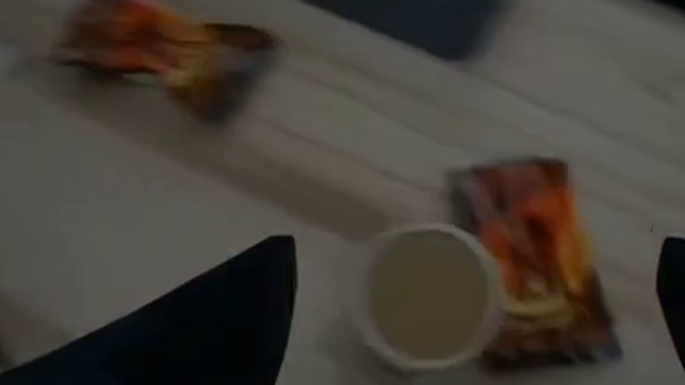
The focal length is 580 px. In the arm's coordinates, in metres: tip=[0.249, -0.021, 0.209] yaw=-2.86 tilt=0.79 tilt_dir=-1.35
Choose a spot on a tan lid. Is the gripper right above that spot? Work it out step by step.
Tan lid: at (426, 295)
Spot straight below the gripper: (439, 340)
Offset right in the picture ~ -0.005 m
Offset up in the picture ~ 0.017 m
Picture right, in the arm's axes = (cos(yaw), sin(yaw)) = (cos(-2.86), sin(-2.86)) = (-0.961, -0.278)
Picture up, in the arm's axes = (-sin(yaw), cos(yaw)) = (0.278, -0.961)
Move = offset right * picture right + offset up * picture up = -0.005 * (-0.961, -0.278) + 0.017 * (0.278, -0.961) = (0.010, -0.015) m
New position = tip + move = (0.249, -0.021) + (0.010, -0.015) = (0.259, -0.036) m
Distance to move = sqrt(0.010**2 + (-0.015)**2) = 0.018 m
Lined up (within 0.02 m)? 0.018 < 0.02, so yes
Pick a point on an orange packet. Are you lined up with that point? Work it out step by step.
Orange packet: at (542, 261)
Spot straight below the gripper: (439, 340)
Offset right in the picture ~ 0.067 m
Offset up in the picture ~ 0.059 m
Picture right, in the arm's axes = (cos(yaw), sin(yaw)) = (cos(-2.86), sin(-2.86)) = (-0.961, -0.278)
Picture up, in the arm's axes = (-sin(yaw), cos(yaw)) = (0.278, -0.961)
Move = offset right * picture right + offset up * picture up = 0.067 * (-0.961, -0.278) + 0.059 * (0.278, -0.961) = (-0.048, -0.075) m
New position = tip + move = (0.249, -0.021) + (-0.048, -0.075) = (0.201, -0.096) m
Distance to move = sqrt((-0.048)**2 + (-0.075)**2) = 0.089 m
Lined up (within 0.02 m)? 0.089 >= 0.02, so no
